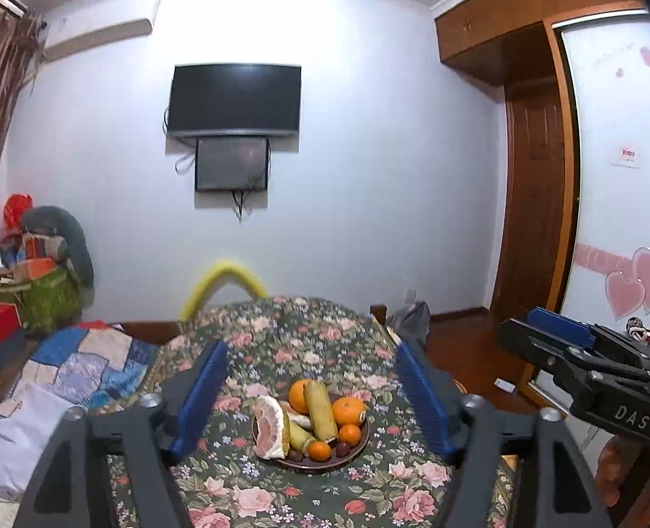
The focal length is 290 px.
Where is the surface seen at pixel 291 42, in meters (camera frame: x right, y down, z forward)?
(-0.185, -1.353, 1.377)

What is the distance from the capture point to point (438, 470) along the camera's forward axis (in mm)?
334

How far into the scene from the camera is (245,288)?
1.647 metres

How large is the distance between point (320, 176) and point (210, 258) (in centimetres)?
79.5

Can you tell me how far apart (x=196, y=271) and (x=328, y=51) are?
5.181ft

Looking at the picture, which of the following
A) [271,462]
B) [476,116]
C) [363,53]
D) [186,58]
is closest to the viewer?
[271,462]

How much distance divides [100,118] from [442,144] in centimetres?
225.6

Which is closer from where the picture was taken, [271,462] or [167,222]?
[271,462]

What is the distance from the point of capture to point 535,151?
1.640 meters

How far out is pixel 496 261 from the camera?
2169 millimetres

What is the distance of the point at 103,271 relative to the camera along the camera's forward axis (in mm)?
1359

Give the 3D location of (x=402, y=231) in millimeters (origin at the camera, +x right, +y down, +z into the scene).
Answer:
(519, -221, 1888)

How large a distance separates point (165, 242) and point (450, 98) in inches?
85.76

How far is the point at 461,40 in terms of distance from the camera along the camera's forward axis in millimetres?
1376

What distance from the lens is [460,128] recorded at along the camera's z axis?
6.030ft

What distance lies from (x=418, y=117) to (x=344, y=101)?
1.766ft

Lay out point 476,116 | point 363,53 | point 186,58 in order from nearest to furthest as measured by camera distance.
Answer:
1. point 186,58
2. point 363,53
3. point 476,116

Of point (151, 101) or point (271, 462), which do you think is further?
point (151, 101)

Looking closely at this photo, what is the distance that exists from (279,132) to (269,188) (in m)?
0.325

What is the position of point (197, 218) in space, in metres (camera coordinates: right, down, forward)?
(-0.706, -0.254, 1.490)

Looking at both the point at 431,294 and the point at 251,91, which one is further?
the point at 431,294

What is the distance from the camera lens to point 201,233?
151.2 centimetres

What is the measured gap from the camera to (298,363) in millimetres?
649
